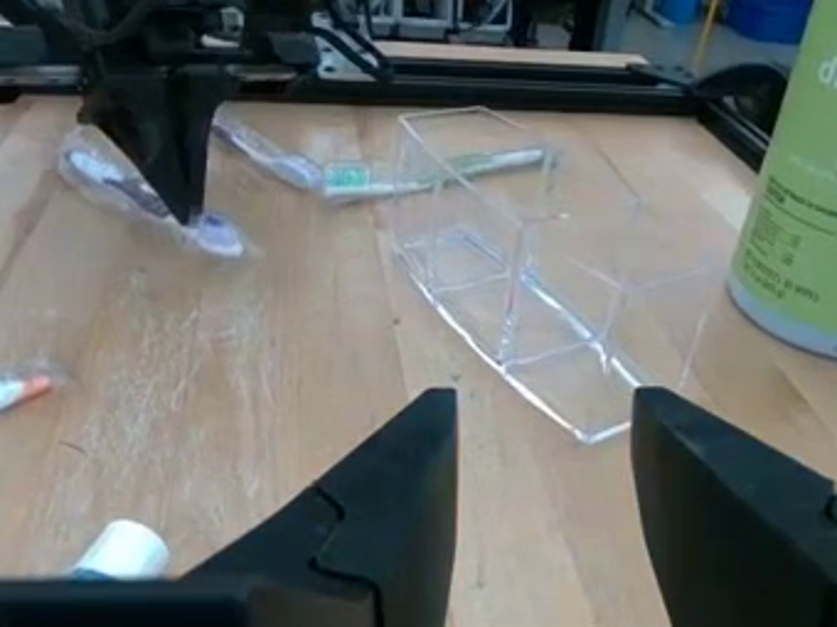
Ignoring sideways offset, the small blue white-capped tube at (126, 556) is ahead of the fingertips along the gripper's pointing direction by 10.1 cm.
